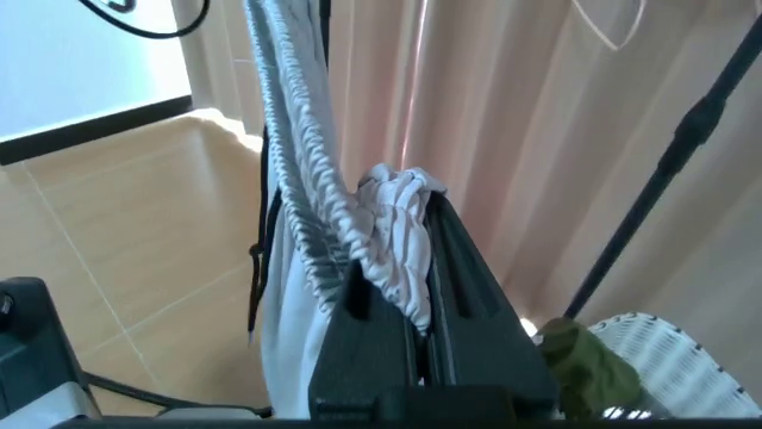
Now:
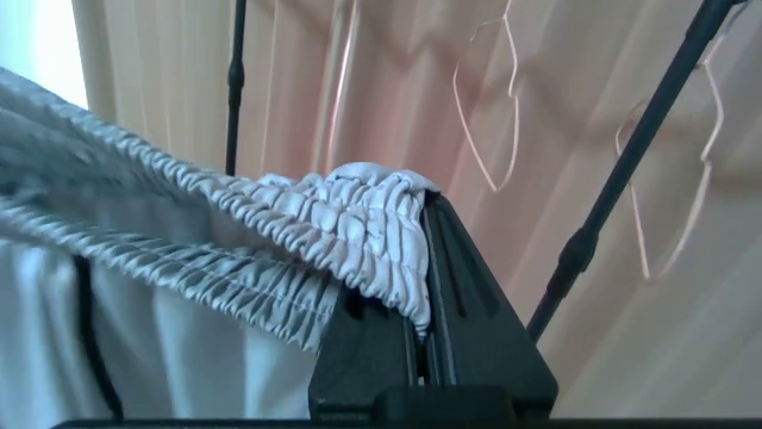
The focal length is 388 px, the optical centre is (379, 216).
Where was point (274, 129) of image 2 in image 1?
[364, 34]
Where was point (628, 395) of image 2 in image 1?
[735, 286]
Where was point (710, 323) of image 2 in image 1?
out of view
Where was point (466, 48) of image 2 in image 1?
out of view
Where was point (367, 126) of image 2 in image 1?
[460, 21]
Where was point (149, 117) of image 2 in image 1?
[242, 39]
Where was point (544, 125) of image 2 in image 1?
out of view
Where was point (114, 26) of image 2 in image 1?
out of view
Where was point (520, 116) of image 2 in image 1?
out of view
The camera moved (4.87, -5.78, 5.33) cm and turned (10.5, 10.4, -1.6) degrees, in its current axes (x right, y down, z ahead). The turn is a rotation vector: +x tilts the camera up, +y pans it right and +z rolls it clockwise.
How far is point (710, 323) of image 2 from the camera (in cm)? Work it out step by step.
In image 1: out of view, so can't triangulate
Depth by eye ≈ 63.1 cm
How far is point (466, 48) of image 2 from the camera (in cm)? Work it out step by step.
In image 1: out of view, so can't triangulate
Depth by eye ≈ 63.3 cm
